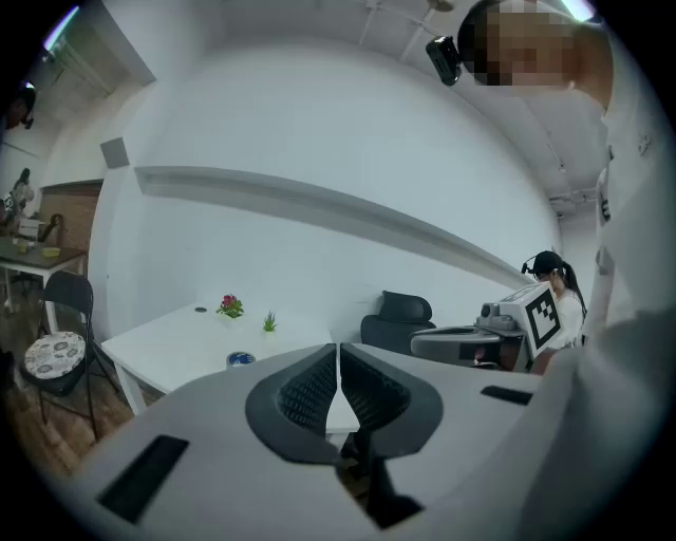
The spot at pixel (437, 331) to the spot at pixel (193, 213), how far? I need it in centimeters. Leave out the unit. 114.7
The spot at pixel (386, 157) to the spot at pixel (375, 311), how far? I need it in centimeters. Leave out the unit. 85.0
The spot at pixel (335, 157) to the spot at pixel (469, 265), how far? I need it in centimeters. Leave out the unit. 120.4
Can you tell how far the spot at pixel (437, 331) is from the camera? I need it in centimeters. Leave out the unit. 19.6
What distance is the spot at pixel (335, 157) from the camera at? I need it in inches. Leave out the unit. 26.0
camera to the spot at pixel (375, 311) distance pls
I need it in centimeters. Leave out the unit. 91.5
